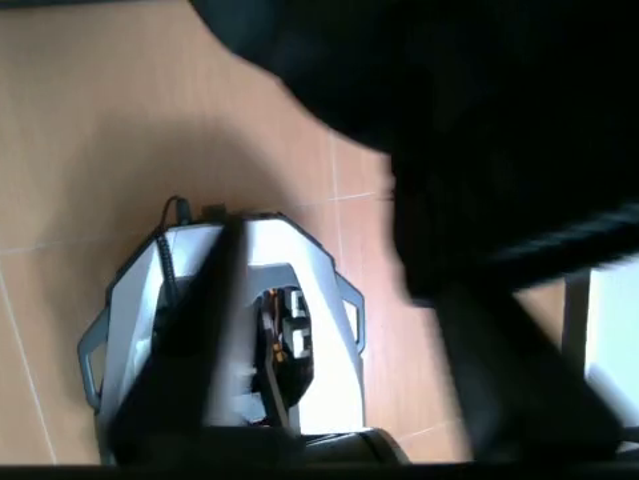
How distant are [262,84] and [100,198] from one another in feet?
1.57

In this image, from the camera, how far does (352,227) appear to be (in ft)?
4.07

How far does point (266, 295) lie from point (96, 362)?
15.05 inches

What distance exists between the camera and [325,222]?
3.968ft

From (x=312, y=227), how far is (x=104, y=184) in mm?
530

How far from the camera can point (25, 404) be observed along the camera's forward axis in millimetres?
1033

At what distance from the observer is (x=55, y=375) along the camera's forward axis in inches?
41.16

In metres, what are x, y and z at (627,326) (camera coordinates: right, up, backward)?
(1.006, -0.282, -1.462)

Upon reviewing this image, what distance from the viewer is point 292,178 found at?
1154 mm

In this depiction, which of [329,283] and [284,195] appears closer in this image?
[329,283]

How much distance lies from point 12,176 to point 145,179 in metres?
0.28

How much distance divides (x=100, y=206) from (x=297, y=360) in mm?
595

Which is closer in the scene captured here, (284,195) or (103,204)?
(103,204)

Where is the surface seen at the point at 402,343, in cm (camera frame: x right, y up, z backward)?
(25.6, -32.2, -137.7)

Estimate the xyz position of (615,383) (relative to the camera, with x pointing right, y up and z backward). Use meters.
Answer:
(1.022, -0.496, -1.543)

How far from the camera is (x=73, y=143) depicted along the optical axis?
969 millimetres

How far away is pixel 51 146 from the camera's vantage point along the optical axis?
3.137ft

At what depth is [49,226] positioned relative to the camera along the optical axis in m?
0.98

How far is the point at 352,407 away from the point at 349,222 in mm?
488

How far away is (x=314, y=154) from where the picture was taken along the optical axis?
1.16 metres
